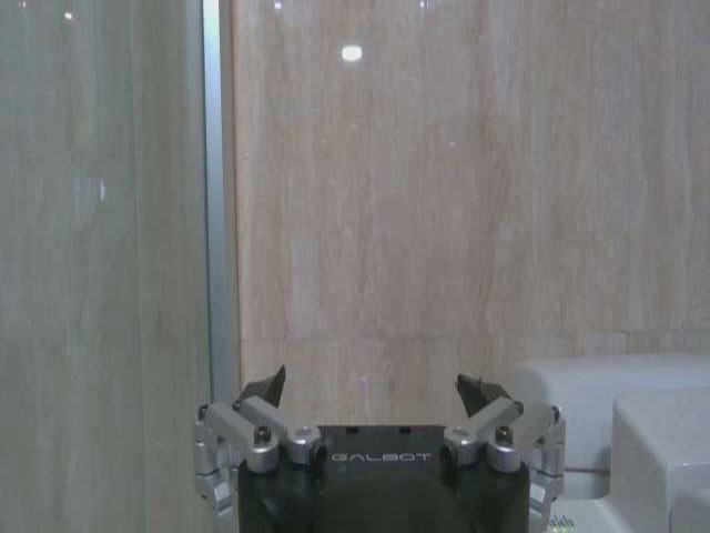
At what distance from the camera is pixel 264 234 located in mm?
527

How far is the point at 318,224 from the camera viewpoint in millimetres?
524

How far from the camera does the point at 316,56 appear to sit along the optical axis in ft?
1.726

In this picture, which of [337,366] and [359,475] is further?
[337,366]

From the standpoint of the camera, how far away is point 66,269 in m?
0.511

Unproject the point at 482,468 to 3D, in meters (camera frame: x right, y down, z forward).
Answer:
(0.041, 0.049, 0.120)

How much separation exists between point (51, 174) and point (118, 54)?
16.2 centimetres

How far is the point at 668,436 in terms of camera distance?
0.262m

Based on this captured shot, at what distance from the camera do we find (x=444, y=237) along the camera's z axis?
1.701 feet

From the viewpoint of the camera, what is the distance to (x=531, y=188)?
514mm

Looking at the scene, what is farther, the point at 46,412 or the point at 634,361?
the point at 46,412

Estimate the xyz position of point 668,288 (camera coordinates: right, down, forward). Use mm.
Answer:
(447, 15, 512)

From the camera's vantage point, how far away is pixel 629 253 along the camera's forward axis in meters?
0.512

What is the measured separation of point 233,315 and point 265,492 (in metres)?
0.425

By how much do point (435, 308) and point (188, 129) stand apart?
15.84 inches

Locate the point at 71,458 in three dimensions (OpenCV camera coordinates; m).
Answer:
(-0.421, 0.201, 0.511)

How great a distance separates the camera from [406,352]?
20.42 inches

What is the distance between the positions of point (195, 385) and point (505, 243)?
0.469 metres

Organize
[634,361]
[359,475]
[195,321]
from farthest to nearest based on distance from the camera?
[195,321], [634,361], [359,475]

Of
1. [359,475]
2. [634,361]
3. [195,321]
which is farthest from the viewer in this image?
[195,321]

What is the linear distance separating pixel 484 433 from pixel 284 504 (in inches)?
2.82

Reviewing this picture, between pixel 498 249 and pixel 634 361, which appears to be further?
pixel 498 249

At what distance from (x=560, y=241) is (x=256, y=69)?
0.487 meters
